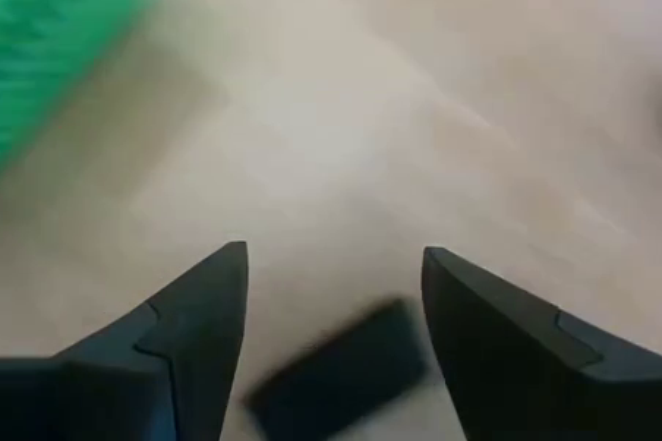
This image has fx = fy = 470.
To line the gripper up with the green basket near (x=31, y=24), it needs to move 8 cm to the left.
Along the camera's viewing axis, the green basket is 12 cm out.
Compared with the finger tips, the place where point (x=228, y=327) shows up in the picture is lower.
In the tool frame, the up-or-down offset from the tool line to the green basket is 5 cm up.
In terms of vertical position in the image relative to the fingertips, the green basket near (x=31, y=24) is further up.
